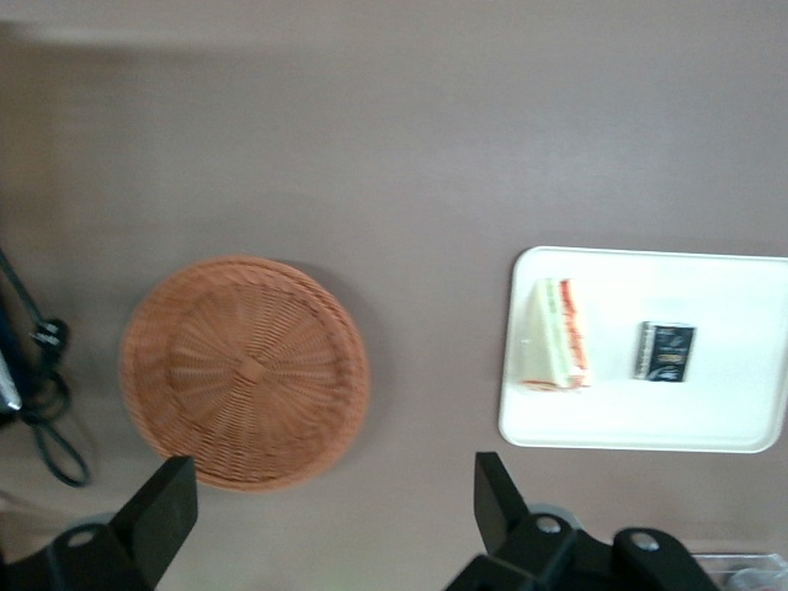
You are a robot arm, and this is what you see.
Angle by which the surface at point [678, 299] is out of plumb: 90 deg
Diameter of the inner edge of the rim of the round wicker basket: 0.274 m
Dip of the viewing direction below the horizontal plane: 80 deg
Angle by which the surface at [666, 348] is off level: 4 deg
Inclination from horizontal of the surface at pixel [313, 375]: 0 deg
